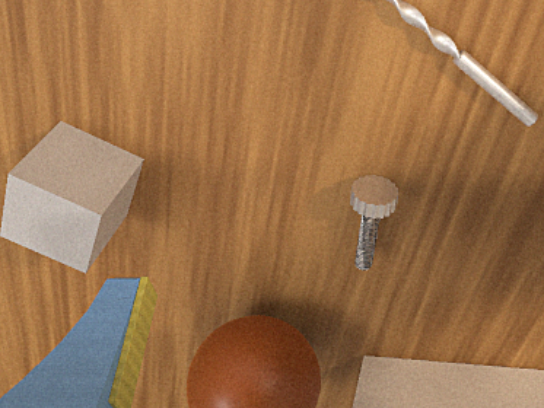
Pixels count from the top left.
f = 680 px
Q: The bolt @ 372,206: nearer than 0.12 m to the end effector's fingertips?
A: Yes.
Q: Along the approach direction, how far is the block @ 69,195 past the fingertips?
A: 4.0 cm.
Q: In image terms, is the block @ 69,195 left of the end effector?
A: Yes.
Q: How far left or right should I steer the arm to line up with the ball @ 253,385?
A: Left 3.6 cm.
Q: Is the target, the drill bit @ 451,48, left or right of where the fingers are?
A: Right.
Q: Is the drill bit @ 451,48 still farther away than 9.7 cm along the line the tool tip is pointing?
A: No.
